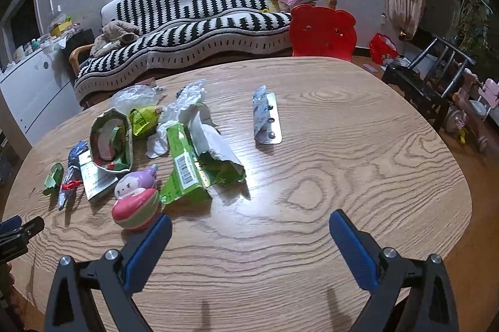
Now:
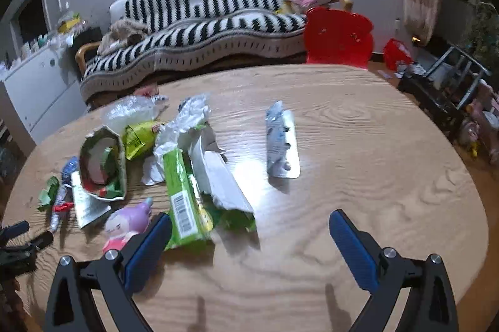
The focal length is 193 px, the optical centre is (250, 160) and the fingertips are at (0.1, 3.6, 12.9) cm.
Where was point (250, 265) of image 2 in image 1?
[243, 212]
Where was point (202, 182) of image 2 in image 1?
[201, 145]
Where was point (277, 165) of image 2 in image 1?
[263, 134]
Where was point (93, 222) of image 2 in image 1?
[100, 193]
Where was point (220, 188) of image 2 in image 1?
[216, 146]
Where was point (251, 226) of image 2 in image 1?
[242, 178]
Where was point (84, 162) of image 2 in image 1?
[94, 140]
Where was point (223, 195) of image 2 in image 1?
[219, 151]
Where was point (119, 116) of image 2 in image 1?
[126, 99]
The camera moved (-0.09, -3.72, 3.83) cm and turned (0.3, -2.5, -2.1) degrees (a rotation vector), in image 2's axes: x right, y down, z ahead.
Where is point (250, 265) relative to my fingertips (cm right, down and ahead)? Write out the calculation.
In image 1: (243, 212)
Lens distortion: too large to triangulate
Estimated depth ≈ 14.7 cm
Right of the camera ≈ 0.0 cm
Down from the camera ≈ 8.9 cm
From the fingertips = (right, down, depth) − fingertips = (0.0, 8.9, 14.7) − (0.1, 3.6, 12.9) = (-0.1, 5.3, 1.8) cm
Between the fingers? no
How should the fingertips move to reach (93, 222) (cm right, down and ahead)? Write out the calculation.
In image 1: (100, 193)
Lens distortion: too large to triangulate
Estimated depth ≈ 16.4 cm
Right of the camera ≈ -18.8 cm
Down from the camera ≈ 7.5 cm
From the fingertips = (right, down, depth) − fingertips = (-18.8, 7.5, 16.4) − (0.1, 3.6, 12.9) = (-18.9, 3.9, 3.5) cm
Between the fingers? no
